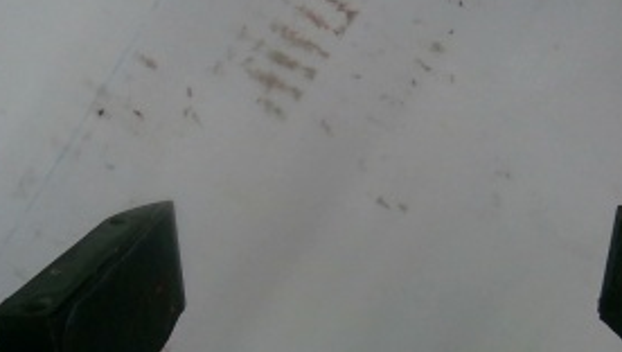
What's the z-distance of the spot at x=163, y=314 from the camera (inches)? Estimated at 3.4 inches.
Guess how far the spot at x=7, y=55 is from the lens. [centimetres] That's 22.9 centimetres.
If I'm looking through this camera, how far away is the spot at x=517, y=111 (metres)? Maybe 0.240 metres.
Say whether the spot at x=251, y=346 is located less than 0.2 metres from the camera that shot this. no
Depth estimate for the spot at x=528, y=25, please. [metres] Its depth is about 0.237 metres.
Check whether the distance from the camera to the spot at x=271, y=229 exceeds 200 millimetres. yes
